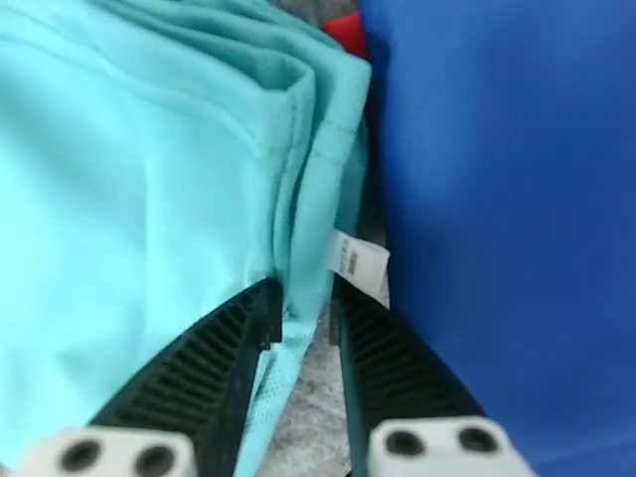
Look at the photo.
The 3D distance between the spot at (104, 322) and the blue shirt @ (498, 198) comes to 12 centimetres.
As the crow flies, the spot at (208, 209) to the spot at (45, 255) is 5 centimetres.
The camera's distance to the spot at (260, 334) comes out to 12 centimetres.
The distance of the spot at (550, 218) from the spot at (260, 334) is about 7 centimetres.
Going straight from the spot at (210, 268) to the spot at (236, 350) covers 4 centimetres.
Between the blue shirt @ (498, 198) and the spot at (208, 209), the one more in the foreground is the blue shirt @ (498, 198).
